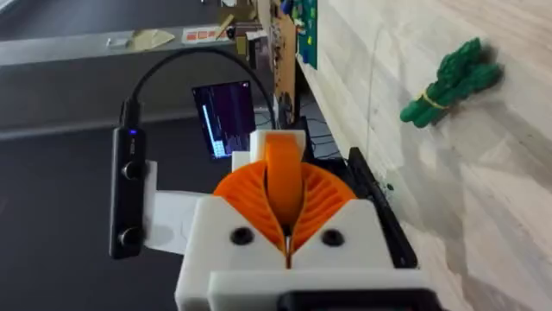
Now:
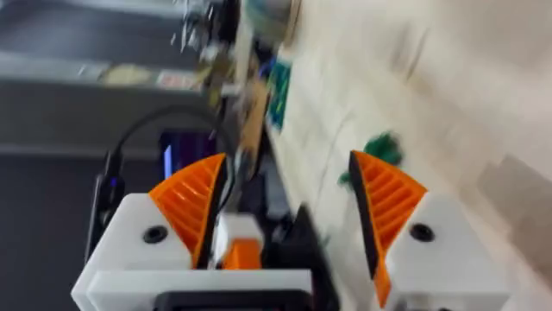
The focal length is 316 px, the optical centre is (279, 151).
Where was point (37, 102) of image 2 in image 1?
[76, 79]
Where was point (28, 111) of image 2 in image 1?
[71, 90]
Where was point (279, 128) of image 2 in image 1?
[313, 63]
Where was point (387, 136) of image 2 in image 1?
[477, 45]
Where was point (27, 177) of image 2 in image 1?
[85, 152]
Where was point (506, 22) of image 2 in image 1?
out of view
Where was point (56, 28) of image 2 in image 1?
[76, 2]
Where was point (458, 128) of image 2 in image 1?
out of view
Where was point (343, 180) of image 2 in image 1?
[405, 118]
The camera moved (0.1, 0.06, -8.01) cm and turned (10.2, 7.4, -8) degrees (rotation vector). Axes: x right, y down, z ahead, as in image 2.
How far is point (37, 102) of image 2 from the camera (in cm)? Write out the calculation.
Match in image 1: (76, 79)
Lens distortion: small
Corrected for the turn = (76, 79) rotated by (-10.2, -7.4, 8) degrees = (31, 100)
Shift in x = 31 - 37 = -6 px, too small to triangulate
Depth by eye ≈ 324.2 cm
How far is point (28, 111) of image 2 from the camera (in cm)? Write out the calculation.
Match in image 1: (71, 90)
Lens distortion: small
Corrected for the turn = (71, 90) rotated by (-10.2, -7.4, 8) degrees = (22, 111)
Shift in x = 22 - 28 = -6 px, too small to triangulate
Depth by eye ≈ 325.8 cm
